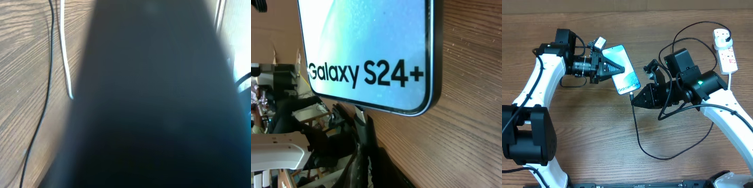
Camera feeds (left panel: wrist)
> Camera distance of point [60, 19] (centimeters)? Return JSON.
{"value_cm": 49.7}
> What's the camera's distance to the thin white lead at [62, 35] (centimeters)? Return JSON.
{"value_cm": 51.5}
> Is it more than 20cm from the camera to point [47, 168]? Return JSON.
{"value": true}
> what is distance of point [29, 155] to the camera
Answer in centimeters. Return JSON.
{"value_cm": 42.3}
